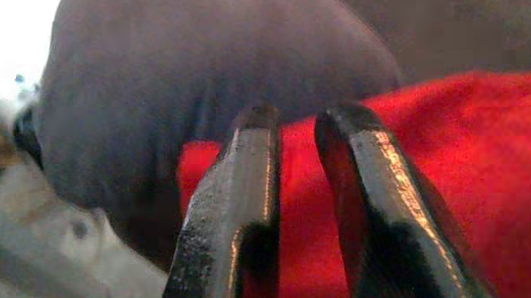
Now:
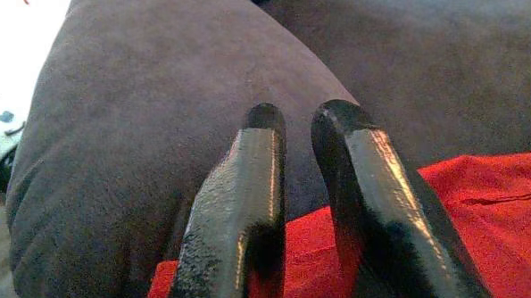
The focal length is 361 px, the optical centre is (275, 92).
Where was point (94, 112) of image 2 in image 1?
[112, 26]
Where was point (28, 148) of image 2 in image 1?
[50, 64]
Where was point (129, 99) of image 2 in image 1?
[146, 13]
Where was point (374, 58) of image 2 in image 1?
out of view
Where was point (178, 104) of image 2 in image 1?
[193, 16]
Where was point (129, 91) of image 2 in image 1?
[145, 7]
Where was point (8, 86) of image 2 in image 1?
[16, 46]
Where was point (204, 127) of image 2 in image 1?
[221, 34]
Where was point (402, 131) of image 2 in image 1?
[411, 61]
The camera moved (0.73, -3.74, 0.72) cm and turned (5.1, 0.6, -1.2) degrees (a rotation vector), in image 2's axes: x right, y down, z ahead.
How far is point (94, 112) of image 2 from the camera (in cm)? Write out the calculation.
In image 1: (112, 26)
Lens distortion: small
With the camera's turn undone = (112, 26) rotated by (-5.1, -0.6, 1.2) degrees = (111, 55)
Shift in y = 55 - 112 = -57 px
Pixels from centre = 55 - 92 = -37 px
Depth = (focal length × move down - pixels from centre × move ahead) / shift = (361 × (-3.74) - (-37) × 0.72) / (-57) = (-1350.14 - (-26.64)) / (-57) = -1323.5 / (-57) = 23.2 cm
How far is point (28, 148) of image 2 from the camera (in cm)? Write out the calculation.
In image 1: (50, 64)
Lens distortion: small
With the camera's turn undone = (50, 64) rotated by (-5.1, -0.6, 1.2) degrees = (46, 91)
Shift in y = 91 - 148 = -57 px
Pixels from centre = 91 - 92 = -1 px
Depth = (focal length × move down - pixels from centre × move ahead) / shift = (361 × (-3.74) - (-1) × 0.72) / (-57) = (-1350.14 - (-0.72)) / (-57) = -1349.42 / (-57) = 23.7 cm
